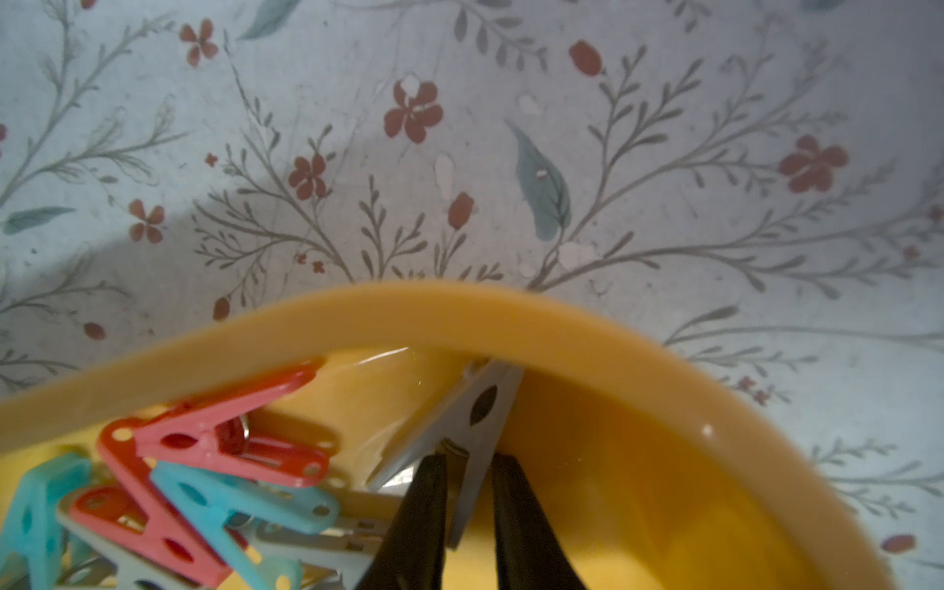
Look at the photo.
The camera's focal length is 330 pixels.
<question>side-to-side offset of the blue clothespin at (211, 496) from fingertips
Round it.</question>
<answer>Seen from the wrist camera, the blue clothespin at (211, 496) is offset from the fingertips by 0.08 meters to the left.</answer>
<question>What depth would a depth sensor at the camera report for the grey clothespin at (463, 423)? Round it.</question>
<answer>The estimated depth of the grey clothespin at (463, 423) from the camera is 0.09 meters.</answer>
